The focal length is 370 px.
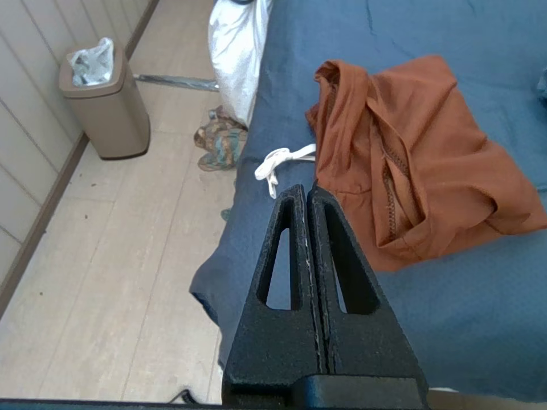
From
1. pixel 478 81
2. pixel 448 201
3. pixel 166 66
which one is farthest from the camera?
pixel 166 66

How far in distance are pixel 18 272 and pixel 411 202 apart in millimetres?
1119

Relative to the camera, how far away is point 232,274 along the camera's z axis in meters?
0.47

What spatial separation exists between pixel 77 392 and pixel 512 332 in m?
0.96

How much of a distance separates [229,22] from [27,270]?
897mm

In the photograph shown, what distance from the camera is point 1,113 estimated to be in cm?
94.0

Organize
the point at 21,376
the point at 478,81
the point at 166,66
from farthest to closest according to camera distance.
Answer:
the point at 166,66 → the point at 21,376 → the point at 478,81

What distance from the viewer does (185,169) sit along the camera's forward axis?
1.24m

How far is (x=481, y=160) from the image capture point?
0.41 metres

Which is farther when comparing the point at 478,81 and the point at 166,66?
the point at 166,66

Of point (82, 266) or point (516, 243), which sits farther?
point (82, 266)

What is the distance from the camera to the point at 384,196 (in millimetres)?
385

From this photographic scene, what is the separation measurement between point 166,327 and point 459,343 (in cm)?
76.3

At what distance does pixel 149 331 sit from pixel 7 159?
1.931 feet

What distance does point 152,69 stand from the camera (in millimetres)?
1479

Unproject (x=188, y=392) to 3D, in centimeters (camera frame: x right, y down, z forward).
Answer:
(-20.6, 45.6, 89.2)

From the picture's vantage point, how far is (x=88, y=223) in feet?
3.74

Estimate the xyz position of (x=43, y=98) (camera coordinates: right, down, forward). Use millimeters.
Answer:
(-666, -309, 1070)

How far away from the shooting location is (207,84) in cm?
143.0

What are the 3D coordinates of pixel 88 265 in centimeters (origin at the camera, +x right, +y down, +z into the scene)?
(-53.7, 17.6, 106.9)

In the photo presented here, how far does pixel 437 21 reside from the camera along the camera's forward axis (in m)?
0.69

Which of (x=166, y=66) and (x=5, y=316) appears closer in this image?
(x=5, y=316)

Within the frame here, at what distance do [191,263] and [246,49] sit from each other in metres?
0.60
